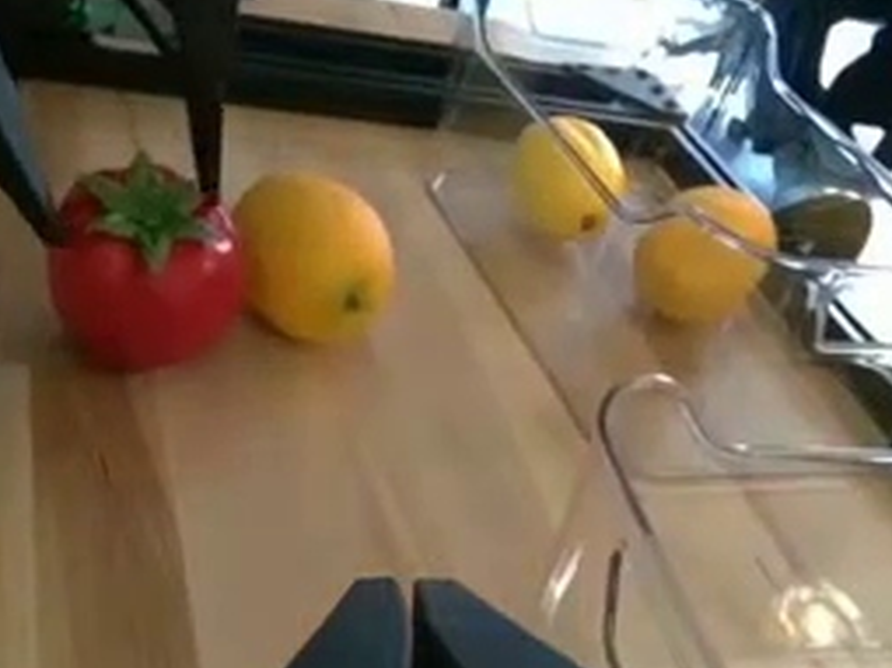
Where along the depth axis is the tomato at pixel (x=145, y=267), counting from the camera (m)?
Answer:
Around 0.37 m
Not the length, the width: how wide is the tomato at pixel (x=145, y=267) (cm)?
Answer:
Around 6 cm
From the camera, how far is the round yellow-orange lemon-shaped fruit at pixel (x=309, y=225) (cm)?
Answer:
Around 42 cm
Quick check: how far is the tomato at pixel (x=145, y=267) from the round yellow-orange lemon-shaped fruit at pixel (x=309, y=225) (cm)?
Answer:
Around 8 cm
